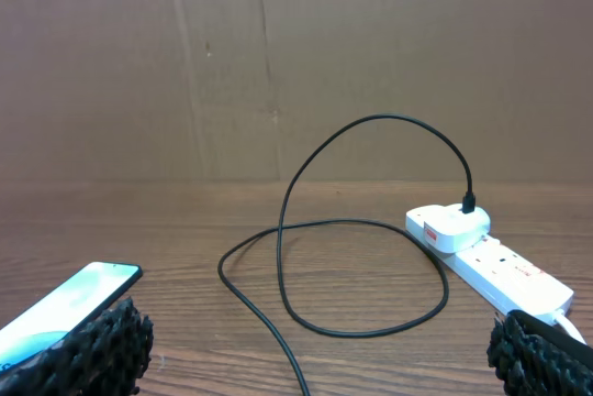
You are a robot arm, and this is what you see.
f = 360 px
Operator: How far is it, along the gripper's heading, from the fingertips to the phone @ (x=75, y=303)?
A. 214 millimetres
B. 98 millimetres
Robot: A. 214 millimetres
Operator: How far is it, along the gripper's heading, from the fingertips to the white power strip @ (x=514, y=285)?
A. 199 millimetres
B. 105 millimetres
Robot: A. 199 millimetres
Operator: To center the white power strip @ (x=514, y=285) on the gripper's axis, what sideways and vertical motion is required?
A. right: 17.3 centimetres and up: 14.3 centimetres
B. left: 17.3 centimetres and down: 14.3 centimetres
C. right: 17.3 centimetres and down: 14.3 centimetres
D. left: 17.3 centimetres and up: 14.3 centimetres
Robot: C. right: 17.3 centimetres and down: 14.3 centimetres
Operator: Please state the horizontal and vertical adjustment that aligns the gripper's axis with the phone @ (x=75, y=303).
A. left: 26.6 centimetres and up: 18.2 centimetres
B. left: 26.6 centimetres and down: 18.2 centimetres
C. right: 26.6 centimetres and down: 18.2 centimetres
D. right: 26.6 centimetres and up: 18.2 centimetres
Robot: B. left: 26.6 centimetres and down: 18.2 centimetres
